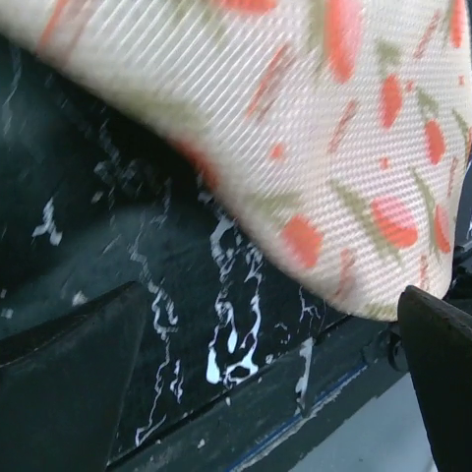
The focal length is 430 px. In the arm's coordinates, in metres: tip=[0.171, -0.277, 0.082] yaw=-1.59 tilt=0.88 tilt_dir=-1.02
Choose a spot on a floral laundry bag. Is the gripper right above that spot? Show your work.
Floral laundry bag: at (306, 93)
Spot straight below the gripper: (165, 234)
Error right in the picture ≈ 0.020 m
Error up in the picture ≈ 0.063 m
Picture right, in the arm's axes = (cos(yaw), sin(yaw)) = (cos(-1.59), sin(-1.59)) = (-0.019, -1.000)
Picture up, in the arm's axes = (-sin(yaw), cos(yaw)) = (1.000, -0.019)
Move = error right × picture right + error up × picture up = 0.020 × (-0.019, -1.000) + 0.063 × (1.000, -0.019) = (0.063, -0.021) m
New position = tip + move = (0.171, -0.277) + (0.063, -0.021) = (0.234, -0.298) m
Length of the move = √(0.063² + (-0.021)²) = 0.066 m
Lined up (within 0.02 m)? 0.066 ≥ 0.02, so no
